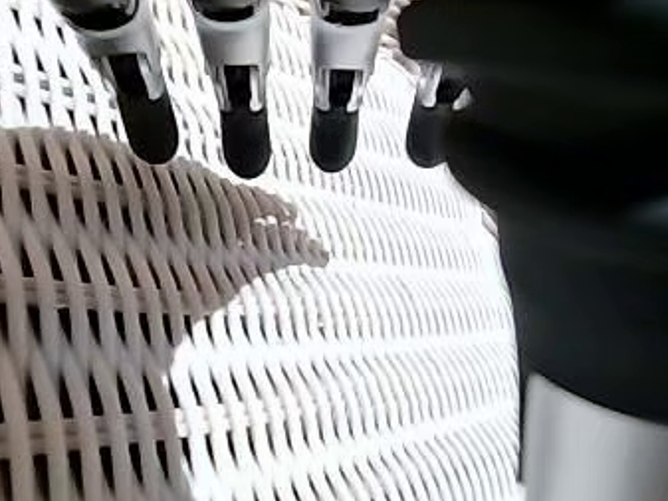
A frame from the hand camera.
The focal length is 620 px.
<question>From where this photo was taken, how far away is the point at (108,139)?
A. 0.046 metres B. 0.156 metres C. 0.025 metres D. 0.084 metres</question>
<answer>B</answer>
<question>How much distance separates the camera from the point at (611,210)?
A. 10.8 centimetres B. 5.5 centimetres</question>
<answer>B</answer>
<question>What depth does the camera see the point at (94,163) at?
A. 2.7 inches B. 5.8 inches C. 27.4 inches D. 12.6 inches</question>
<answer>B</answer>
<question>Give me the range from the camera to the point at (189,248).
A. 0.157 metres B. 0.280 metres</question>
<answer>A</answer>
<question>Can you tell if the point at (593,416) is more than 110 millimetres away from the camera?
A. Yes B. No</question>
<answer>B</answer>
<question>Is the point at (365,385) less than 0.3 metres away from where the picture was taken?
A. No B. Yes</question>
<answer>B</answer>
